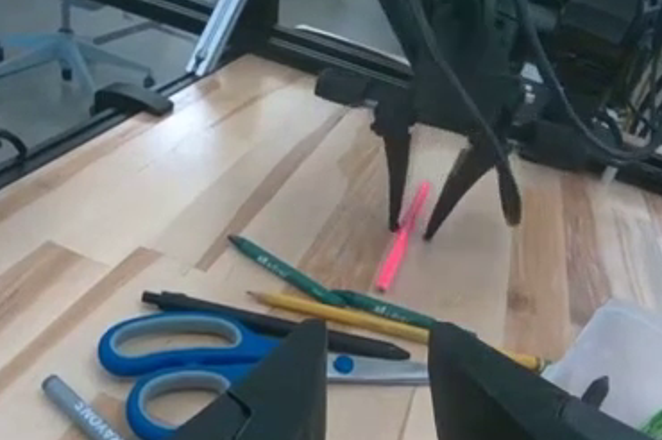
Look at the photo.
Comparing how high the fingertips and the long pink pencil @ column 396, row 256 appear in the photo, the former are lower.
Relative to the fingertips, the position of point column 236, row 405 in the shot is lower.
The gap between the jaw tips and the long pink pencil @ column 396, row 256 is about 11.5 in.
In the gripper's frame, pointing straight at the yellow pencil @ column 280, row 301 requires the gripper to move down.
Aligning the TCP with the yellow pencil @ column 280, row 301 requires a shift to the left.
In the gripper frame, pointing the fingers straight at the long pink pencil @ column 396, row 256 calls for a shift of 1.5 in right and 3.7 in down.
